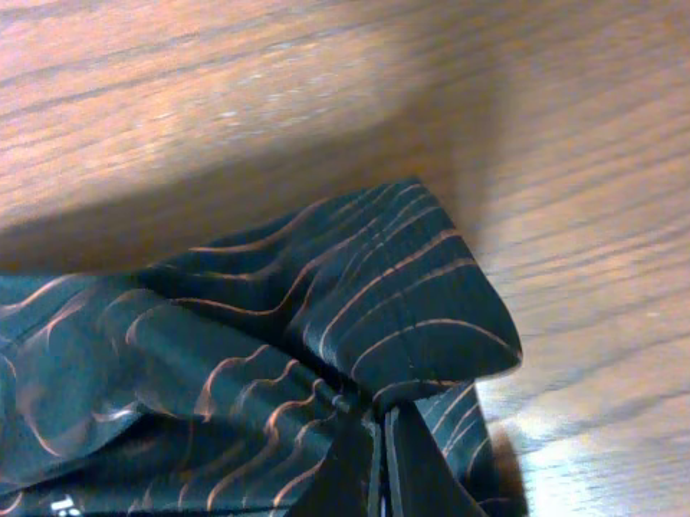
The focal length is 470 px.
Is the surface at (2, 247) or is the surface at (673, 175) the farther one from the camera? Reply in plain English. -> Of the surface at (2, 247) and the surface at (673, 175), the more remote from the camera is the surface at (2, 247).
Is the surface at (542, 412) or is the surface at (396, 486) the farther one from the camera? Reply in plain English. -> Of the surface at (542, 412) and the surface at (396, 486), the more remote from the camera is the surface at (542, 412).
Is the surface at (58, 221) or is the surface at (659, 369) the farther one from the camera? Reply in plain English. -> Of the surface at (58, 221) and the surface at (659, 369), the more remote from the camera is the surface at (58, 221).
